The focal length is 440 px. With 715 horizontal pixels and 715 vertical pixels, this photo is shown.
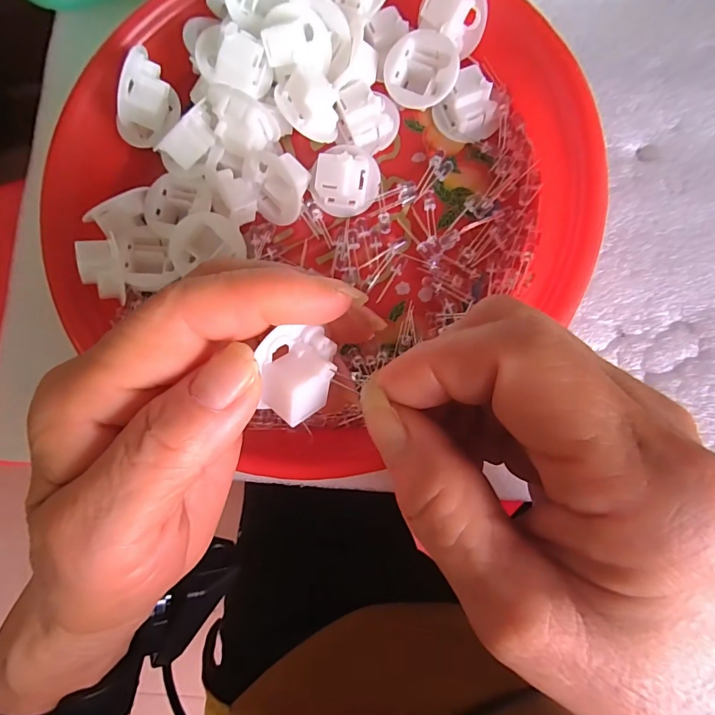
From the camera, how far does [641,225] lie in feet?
0.637

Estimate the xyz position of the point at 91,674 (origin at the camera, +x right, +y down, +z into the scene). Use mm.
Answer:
(-95, 113, 156)

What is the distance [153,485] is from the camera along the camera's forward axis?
102 millimetres

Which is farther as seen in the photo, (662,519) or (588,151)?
(588,151)

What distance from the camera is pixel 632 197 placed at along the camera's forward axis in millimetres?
196

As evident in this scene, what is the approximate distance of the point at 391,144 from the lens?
0.209m

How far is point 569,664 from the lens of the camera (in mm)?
92

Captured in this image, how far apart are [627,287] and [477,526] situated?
0.481 feet

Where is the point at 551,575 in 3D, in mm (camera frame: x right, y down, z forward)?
(42, 47, 94)

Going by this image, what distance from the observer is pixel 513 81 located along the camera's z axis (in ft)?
0.657

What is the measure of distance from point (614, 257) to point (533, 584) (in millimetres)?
156

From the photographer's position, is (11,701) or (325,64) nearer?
(11,701)

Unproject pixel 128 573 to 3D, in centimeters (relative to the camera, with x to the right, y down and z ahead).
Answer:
(-5.6, 5.3, 10.7)

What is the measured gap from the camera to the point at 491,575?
96mm

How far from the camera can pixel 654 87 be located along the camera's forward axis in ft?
0.662

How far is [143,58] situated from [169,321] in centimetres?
15.4

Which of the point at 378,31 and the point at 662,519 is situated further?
the point at 378,31

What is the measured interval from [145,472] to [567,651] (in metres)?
0.100

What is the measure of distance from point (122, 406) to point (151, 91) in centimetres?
15.6

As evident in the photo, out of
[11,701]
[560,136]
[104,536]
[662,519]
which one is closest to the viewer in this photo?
[662,519]

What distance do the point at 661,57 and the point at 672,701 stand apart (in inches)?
9.94

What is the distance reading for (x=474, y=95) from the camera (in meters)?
0.195

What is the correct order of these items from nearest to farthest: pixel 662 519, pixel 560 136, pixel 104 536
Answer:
1. pixel 662 519
2. pixel 104 536
3. pixel 560 136
